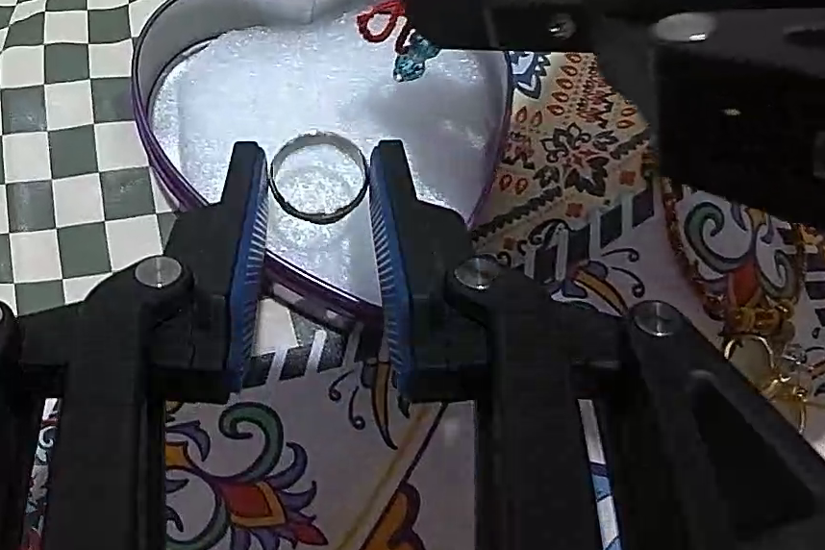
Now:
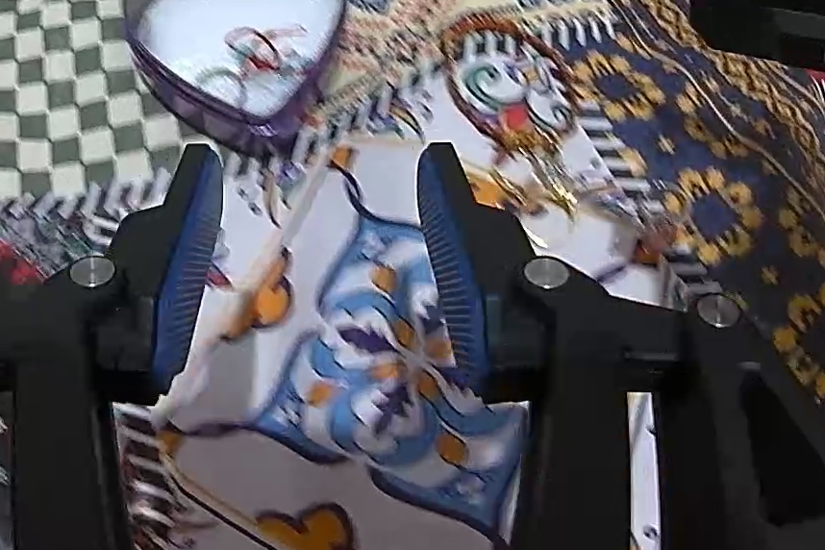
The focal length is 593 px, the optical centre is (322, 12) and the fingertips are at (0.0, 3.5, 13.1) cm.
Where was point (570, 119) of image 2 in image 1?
[795, 276]
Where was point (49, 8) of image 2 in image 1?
[12, 53]
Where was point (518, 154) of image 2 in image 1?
[749, 339]
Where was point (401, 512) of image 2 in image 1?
out of view
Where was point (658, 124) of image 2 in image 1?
out of view
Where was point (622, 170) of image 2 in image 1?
out of view
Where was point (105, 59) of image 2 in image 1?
[100, 152]
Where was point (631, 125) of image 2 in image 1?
out of view
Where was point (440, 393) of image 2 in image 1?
out of view
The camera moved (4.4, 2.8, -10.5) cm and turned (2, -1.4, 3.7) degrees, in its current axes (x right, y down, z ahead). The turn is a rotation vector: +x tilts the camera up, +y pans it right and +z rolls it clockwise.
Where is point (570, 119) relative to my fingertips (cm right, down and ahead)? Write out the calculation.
Match in image 1: (795, 276)
Lens distortion: too large to triangulate
Depth by eye ~ 21.5 cm
Right of the camera ~ 9.7 cm
Down from the camera ~ 4.2 cm
From the fingertips = (right, down, depth) - fingertips = (9.7, 4.2, 21.5) - (0.0, 3.5, 13.1) = (9.7, 0.7, 8.4) cm
Would the fingertips close on that exact spot? no
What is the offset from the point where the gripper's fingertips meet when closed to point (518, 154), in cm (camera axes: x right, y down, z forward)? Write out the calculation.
Match in image 1: (749, 339)
Lens distortion: too large to triangulate
Depth by eye ~ 20.4 cm
Right of the camera ~ 7.2 cm
Down from the camera ~ 5.2 cm
From the fingertips = (right, down, depth) - fingertips = (7.2, 5.2, 20.4) - (0.0, 3.5, 13.1) = (7.2, 1.7, 7.3) cm
Would the fingertips close on that exact spot? no
